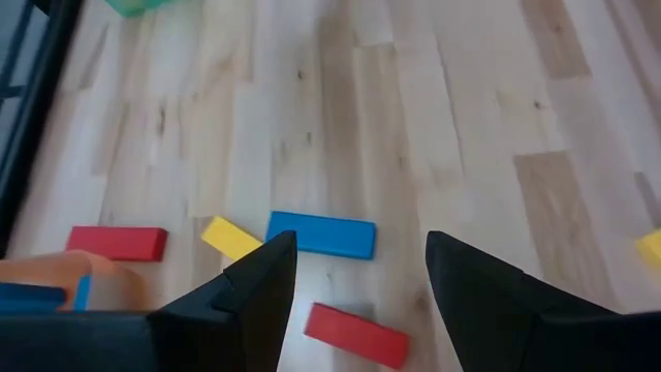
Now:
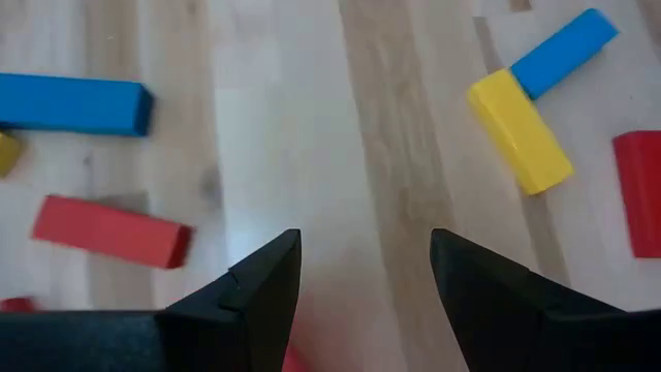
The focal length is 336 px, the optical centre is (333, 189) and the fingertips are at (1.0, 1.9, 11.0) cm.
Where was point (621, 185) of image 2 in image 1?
out of view
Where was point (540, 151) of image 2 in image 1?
out of view
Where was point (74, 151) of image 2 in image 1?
[321, 266]
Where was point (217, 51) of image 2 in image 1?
[421, 197]
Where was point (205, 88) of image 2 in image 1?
[412, 225]
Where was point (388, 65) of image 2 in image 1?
[559, 210]
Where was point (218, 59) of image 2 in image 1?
[422, 203]
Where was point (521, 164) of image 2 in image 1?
out of view
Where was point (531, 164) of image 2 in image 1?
out of view
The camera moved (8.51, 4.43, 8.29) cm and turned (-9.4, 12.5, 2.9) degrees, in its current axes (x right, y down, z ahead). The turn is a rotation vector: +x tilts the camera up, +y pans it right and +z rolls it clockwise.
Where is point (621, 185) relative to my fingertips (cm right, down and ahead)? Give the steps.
In image 1: out of view, so can't triangulate
Estimated depth ≈ 20.5 cm
Right of the camera ≈ 17.8 cm
Down from the camera ≈ -0.2 cm
Offset = (right, down, depth) − fingertips = (17.8, -0.2, 20.5) − (1.0, 1.9, 11.0) = (16.8, -2.1, 9.5) cm
Between the fingers? no
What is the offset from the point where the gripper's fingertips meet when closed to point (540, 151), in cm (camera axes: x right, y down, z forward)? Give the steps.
In image 1: out of view, so can't triangulate
Estimated depth ≈ 19.3 cm
Right of the camera = (x − centre x) × depth / focal length = (540 − 333) × 19.3 / 336 = 11.9 cm
Down from the camera = (y − centre y) × depth / focal length = (151 − 189) × 19.3 / 336 = -2.2 cm
Offset = (right, down, depth) − fingertips = (11.9, -2.2, 19.3) − (1.0, 1.9, 11.0) = (10.9, -4.1, 8.3) cm
Between the fingers? no
